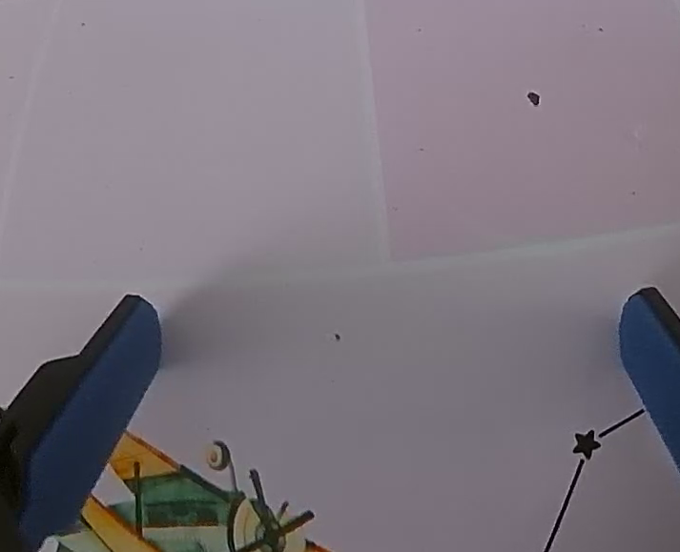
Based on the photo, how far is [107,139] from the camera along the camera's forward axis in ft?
0.469

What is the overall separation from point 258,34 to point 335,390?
96mm

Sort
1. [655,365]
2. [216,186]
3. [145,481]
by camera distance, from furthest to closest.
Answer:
[216,186] → [145,481] → [655,365]

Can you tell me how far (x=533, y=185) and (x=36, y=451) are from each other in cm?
11.3

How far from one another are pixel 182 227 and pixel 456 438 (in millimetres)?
76

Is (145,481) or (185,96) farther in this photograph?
(185,96)

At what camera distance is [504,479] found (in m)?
0.109

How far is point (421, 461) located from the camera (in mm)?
112

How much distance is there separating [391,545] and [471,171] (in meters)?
0.084

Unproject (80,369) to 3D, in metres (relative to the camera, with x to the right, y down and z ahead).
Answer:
(-0.043, 0.017, 0.090)

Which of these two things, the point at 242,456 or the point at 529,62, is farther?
the point at 529,62

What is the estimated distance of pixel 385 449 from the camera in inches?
4.47

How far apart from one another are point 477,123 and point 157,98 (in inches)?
3.29

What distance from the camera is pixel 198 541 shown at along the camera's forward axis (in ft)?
0.362

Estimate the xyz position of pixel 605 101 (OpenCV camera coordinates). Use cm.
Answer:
(6.7, -4.2, 13.3)

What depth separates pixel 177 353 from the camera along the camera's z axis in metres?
0.123

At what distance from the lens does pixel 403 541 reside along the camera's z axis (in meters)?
0.107

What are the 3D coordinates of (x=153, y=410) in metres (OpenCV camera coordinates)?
(-0.040, 0.030, 0.120)

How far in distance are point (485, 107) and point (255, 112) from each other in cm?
5.8

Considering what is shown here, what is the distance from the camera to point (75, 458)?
8.2cm

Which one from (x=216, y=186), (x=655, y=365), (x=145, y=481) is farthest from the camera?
(x=216, y=186)

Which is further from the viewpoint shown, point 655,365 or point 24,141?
point 24,141

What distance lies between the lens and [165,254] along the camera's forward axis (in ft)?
0.431
